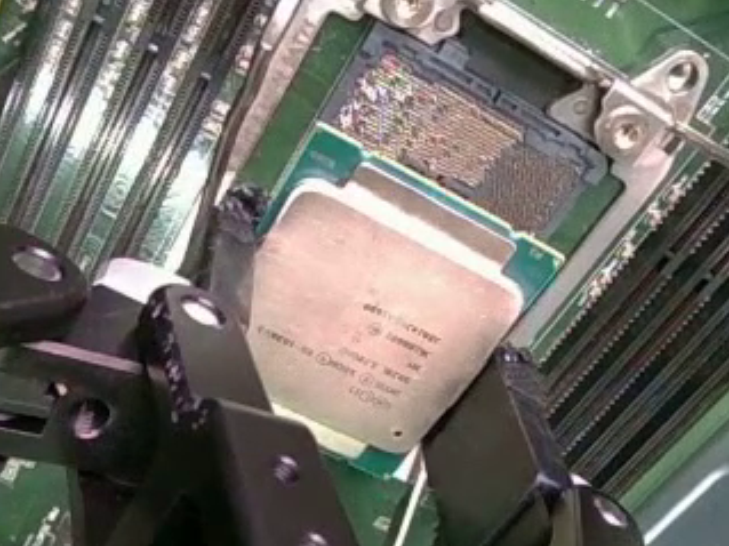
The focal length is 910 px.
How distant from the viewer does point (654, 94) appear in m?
0.17

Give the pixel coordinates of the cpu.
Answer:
(385, 341)

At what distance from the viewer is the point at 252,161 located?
172 millimetres

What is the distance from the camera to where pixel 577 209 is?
0.18 metres

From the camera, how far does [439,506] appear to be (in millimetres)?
145

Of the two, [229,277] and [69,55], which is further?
[69,55]

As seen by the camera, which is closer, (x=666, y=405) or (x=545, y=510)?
(x=545, y=510)

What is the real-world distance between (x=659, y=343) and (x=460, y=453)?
0.07 metres

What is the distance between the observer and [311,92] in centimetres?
16.8

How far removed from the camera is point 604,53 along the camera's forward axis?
0.553 ft

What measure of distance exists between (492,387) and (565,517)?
32 mm

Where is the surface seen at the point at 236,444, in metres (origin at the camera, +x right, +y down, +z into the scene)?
(-0.012, 0.016, 0.085)

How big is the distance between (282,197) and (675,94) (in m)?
0.08

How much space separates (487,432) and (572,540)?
32 millimetres

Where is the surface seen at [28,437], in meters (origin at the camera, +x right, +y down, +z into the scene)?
(-0.038, 0.019, 0.100)

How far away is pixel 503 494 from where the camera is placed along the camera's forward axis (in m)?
0.13

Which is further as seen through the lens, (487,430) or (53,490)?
(53,490)

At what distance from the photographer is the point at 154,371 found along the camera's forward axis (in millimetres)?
104
